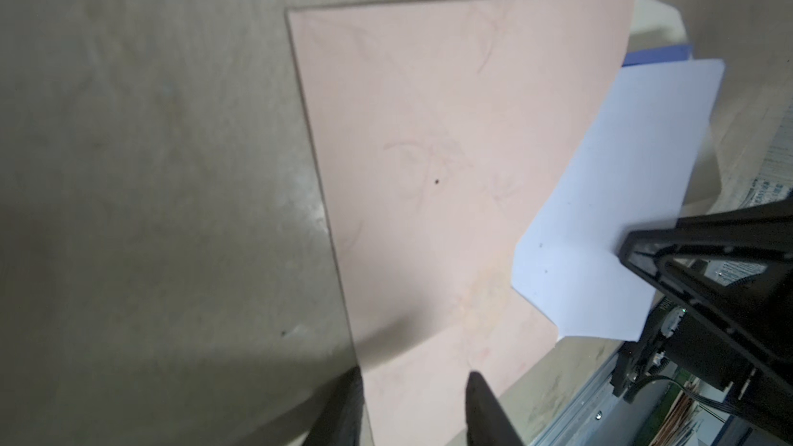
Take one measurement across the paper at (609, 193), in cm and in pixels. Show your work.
Physical size ≈ 12.5 cm
Opposite edges: (564, 335), (651, 64)
Size in the image = √((651 - 564)² + (335 - 64)²) = 285 px
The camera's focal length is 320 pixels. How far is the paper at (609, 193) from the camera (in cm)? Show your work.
Distance = focal length · physical size / size in the image = 320 · 12.5 / 285 = 14.0 cm
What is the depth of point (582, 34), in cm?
9.6
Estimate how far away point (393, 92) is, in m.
0.069
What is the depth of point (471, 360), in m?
0.132
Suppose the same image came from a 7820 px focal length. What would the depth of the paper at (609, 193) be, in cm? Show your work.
Distance = focal length · physical size / size in the image = 7820 · 12.5 / 285 = 343.0 cm
